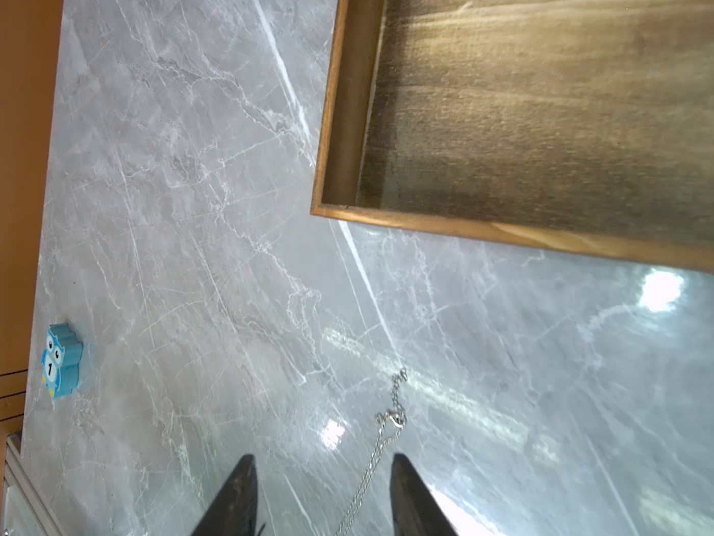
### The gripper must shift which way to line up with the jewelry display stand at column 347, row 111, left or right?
right

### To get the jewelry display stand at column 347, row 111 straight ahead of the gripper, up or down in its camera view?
up

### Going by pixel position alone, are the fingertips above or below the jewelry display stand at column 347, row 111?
below

